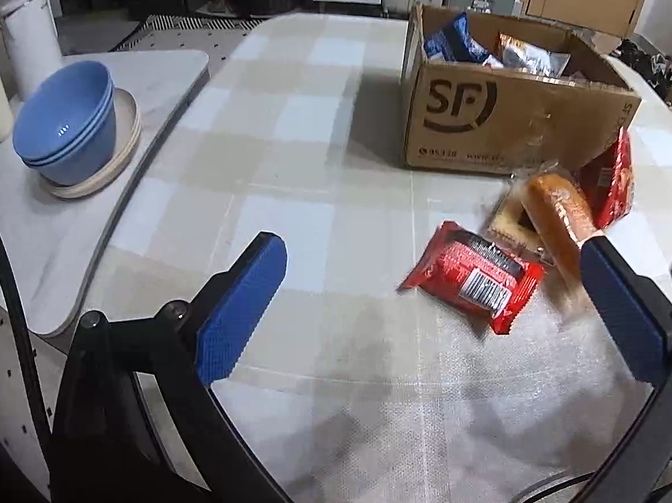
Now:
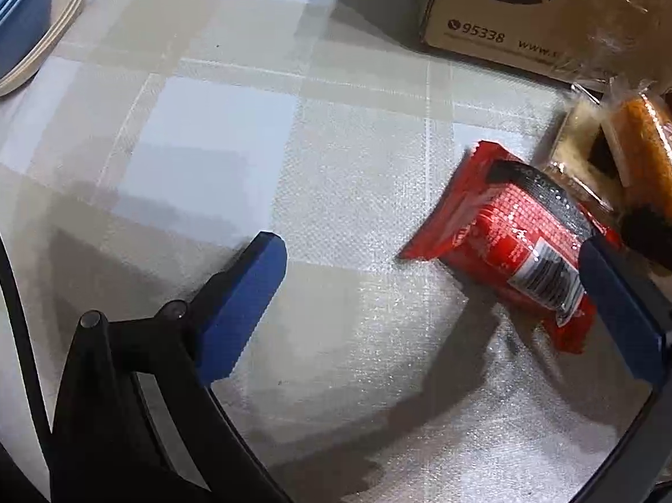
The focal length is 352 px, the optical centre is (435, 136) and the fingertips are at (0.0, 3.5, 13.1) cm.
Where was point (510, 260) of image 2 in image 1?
[456, 281]
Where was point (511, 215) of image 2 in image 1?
[455, 257]
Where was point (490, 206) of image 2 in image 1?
[444, 254]
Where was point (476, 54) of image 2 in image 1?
[442, 166]
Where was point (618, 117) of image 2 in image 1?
[528, 191]
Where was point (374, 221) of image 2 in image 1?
[384, 270]
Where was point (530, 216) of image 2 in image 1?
[467, 257]
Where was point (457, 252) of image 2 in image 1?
[429, 281]
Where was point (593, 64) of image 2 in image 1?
[523, 158]
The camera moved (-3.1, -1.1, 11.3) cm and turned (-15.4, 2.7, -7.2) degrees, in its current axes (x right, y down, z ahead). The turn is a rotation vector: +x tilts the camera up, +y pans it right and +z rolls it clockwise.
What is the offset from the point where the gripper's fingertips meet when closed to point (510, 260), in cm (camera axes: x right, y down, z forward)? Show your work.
Match in image 1: (456, 281)
Lens distortion: small
Without the rotation = (456, 281) rotated by (15.4, -2.7, 7.2) degrees = (427, 180)
Shift in x = 427 - 510 = -83 px
Pixels from centre = 427 - 435 = -8 px
Depth = (focal length · move right - pixels from centre · move ahead) / shift = (352 · (-3.1) - (-8) · 11.3) / (-83) = (-1091.2 - (-90.4)) / (-83) = -1000.8 / (-83) = 12.1 cm
Right of the camera ≈ 2.7 cm
Down from the camera ≈ 4.5 cm
Offset = (right, down, depth) - fingertips = (2.7, 4.5, 12.1) - (0.0, 3.5, 13.1) = (2.7, 1.0, -1.0) cm
Is that point where the fingertips would close? maybe
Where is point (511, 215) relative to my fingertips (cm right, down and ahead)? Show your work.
Match in image 1: (455, 257)
Lens distortion: small
Without the rotation = (455, 257) rotated by (15.4, -2.7, 7.2) degrees = (429, 159)
Shift in x = 429 - 511 = -82 px
Pixels from centre = 429 - 435 = -6 px
Depth = (focal length · move right - pixels from centre · move ahead) / shift = (352 · (-3.1) - (-6) · 11.3) / (-82) = (-1091.2 - (-67.8)) / (-82) = -1023.4 / (-82) = 12.5 cm
Right of the camera = (x - centre x) · depth / focal length = (511 - 435) · 12.5 / 352 = 2.7 cm
Down from the camera = (y - centre y) · depth / focal length = (215 - 136) · 12.5 / 352 = 2.8 cm
Offset = (right, down, depth) - fingertips = (2.7, 2.8, 12.5) - (0.0, 3.5, 13.1) = (2.7, -0.7, -0.6) cm
Is that point where the fingertips would close? maybe
